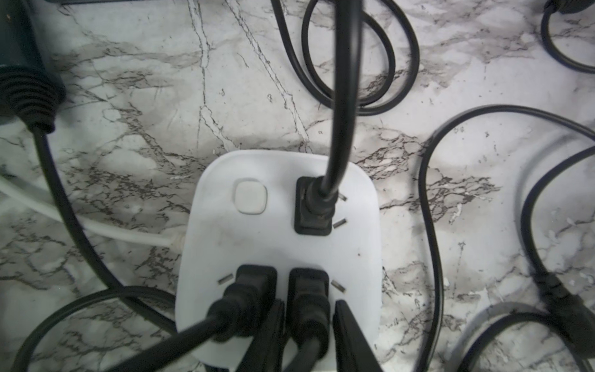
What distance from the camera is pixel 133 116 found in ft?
0.474

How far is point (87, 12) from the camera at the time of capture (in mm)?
159

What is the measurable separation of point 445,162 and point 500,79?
8.4 centimetres

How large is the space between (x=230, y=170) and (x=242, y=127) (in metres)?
0.047

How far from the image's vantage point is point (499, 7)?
17.7 cm

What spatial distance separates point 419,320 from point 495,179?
0.104m

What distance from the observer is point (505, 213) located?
13.9 centimetres

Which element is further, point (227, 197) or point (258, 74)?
point (258, 74)

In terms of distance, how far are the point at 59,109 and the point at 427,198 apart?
9.57 inches

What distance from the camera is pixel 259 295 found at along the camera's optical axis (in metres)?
0.080

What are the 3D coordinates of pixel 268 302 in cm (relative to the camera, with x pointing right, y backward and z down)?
(-1.2, -8.7, 4.4)

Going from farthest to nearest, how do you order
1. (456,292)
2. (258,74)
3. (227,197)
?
1. (258,74)
2. (456,292)
3. (227,197)

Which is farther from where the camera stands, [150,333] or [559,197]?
[559,197]

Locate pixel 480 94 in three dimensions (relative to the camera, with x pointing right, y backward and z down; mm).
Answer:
(137, -158, -64)

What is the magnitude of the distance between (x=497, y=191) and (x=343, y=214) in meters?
0.120

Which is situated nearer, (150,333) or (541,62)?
(150,333)

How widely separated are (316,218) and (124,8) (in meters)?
0.199

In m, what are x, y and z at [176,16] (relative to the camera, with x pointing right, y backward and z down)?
(-0.088, -0.162, -0.116)

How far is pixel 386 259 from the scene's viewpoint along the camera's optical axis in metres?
0.131

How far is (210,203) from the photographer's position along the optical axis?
0.104 metres

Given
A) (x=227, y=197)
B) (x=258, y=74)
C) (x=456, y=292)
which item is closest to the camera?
(x=227, y=197)

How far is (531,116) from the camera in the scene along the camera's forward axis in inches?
6.13

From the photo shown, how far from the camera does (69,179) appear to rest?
134mm
